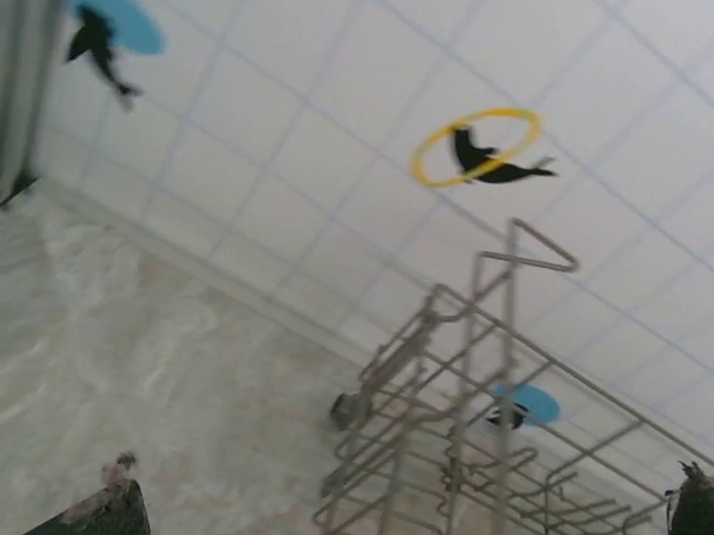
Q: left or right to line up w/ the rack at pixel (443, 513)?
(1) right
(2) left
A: (1)
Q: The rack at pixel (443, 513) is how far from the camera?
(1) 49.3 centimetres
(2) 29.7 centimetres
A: (1)
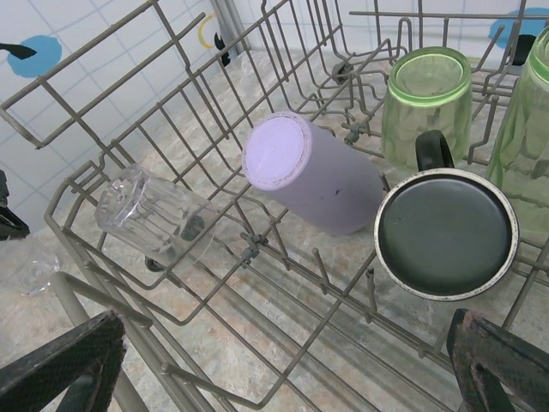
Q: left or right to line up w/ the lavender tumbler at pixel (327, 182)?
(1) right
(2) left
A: (1)
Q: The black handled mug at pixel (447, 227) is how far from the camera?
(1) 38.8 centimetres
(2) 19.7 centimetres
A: (2)
